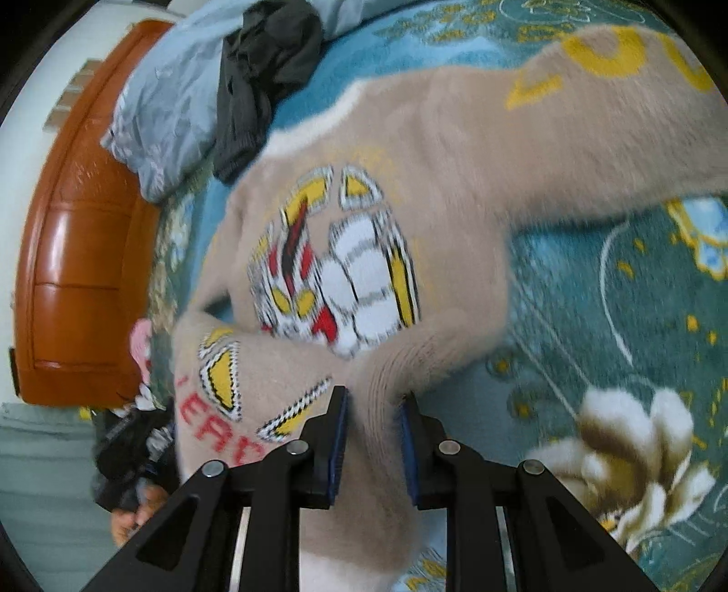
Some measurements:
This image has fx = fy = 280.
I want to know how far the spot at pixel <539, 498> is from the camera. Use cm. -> about 5.1 cm
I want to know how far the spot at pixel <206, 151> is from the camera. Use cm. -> about 51.9 cm
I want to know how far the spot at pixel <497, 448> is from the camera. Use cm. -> about 14.5 cm
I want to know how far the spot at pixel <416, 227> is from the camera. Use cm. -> about 16.7 cm
